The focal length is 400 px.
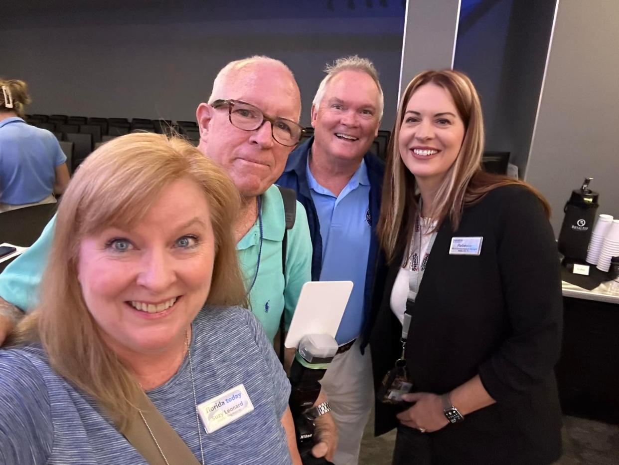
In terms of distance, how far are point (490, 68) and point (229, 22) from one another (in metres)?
4.81

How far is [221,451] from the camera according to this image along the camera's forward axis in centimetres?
76

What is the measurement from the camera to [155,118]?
26.8 feet

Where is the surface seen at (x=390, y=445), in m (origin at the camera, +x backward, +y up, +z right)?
(-2.26, -1.21, 0.46)

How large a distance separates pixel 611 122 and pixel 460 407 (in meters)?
3.75

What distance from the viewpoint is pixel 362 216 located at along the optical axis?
65.4 inches

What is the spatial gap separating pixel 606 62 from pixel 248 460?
14.8 feet

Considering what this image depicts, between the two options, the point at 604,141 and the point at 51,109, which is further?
the point at 51,109

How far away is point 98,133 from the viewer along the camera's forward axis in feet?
20.2

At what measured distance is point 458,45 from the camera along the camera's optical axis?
6.66 m

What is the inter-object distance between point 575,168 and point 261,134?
4029mm

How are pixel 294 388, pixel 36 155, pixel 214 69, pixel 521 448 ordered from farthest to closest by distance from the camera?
pixel 214 69 → pixel 36 155 → pixel 521 448 → pixel 294 388

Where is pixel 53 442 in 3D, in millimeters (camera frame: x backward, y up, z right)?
(-592, -313, -382)

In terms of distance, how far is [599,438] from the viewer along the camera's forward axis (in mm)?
2328

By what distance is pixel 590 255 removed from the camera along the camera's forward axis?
233 centimetres

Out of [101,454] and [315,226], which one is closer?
[101,454]

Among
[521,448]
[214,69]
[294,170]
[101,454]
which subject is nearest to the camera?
[101,454]

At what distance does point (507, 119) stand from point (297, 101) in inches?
233

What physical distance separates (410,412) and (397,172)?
3.00 ft

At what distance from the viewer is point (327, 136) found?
1.67 metres

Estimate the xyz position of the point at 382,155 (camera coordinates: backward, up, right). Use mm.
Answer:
(-4465, 860, 821)

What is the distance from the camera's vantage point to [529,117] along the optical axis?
4.68m

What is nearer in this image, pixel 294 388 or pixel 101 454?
pixel 101 454
